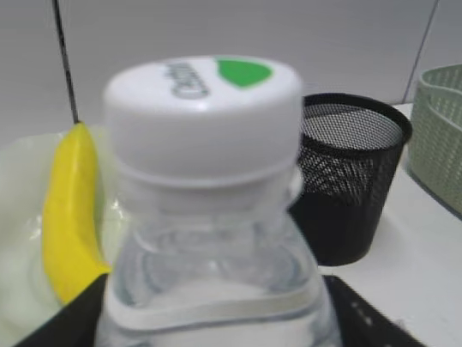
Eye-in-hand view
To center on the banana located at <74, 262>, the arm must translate left.
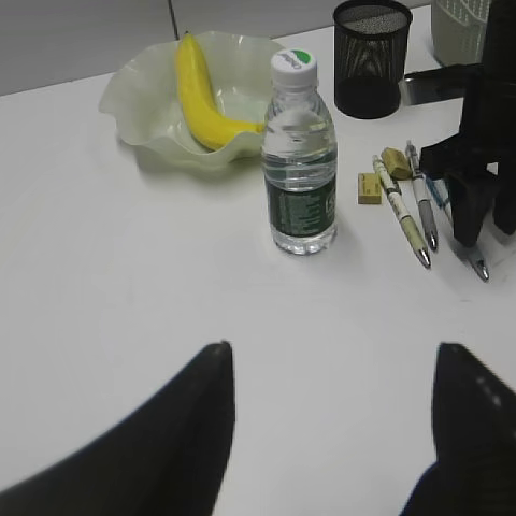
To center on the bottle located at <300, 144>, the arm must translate left.
